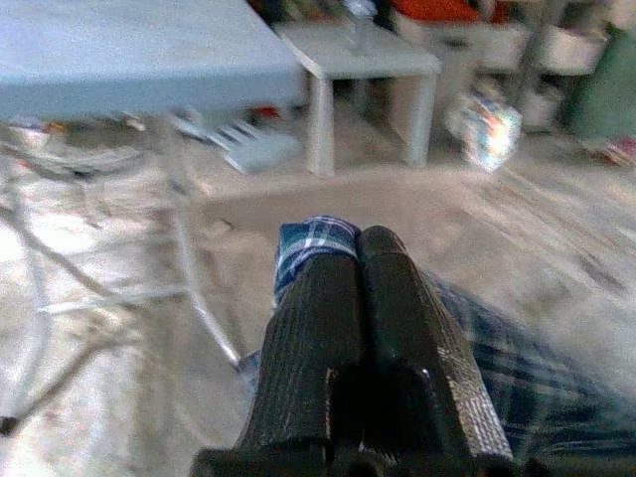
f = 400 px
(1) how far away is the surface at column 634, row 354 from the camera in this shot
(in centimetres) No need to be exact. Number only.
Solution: 101
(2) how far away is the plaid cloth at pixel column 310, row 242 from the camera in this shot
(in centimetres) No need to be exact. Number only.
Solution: 9
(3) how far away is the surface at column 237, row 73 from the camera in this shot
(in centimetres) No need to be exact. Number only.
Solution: 44
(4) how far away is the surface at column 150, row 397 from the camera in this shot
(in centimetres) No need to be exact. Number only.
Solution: 89
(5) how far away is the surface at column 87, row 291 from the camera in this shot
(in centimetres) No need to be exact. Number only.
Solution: 113
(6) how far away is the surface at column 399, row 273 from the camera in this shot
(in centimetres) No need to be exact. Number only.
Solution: 7
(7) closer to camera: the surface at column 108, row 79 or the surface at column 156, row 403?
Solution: surface at column 108, row 79
